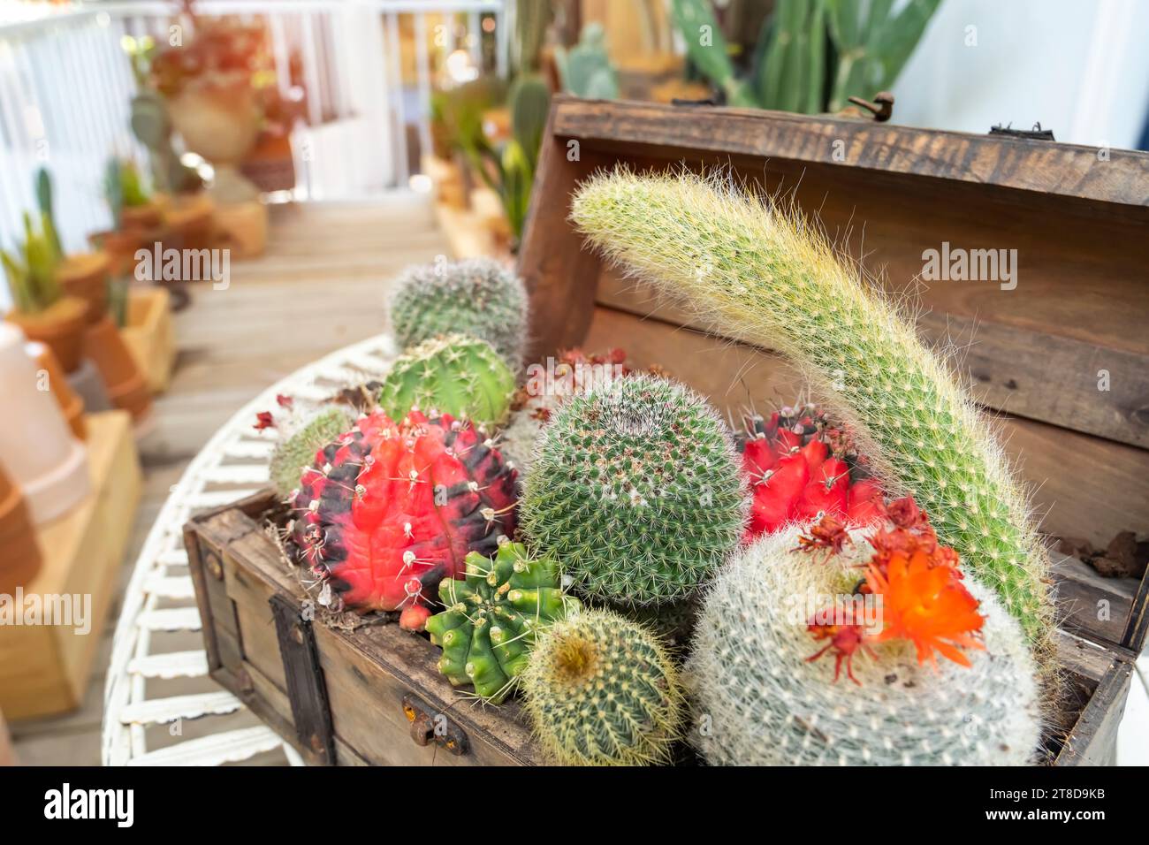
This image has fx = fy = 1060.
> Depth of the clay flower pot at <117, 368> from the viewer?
129.7 centimetres
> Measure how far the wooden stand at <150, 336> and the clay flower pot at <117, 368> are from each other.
10.0 centimetres
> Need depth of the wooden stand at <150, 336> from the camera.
138.6 centimetres
